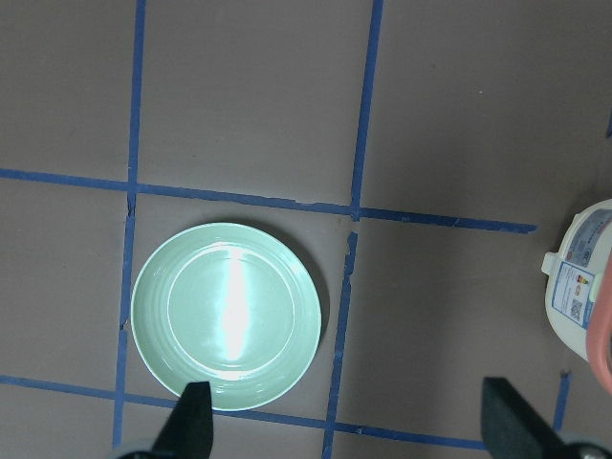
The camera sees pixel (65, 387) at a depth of 20.2 inches.
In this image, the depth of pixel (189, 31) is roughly 18.0 inches.
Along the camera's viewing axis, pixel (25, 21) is 18.4 inches out.
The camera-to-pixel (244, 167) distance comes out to 18.5 inches.
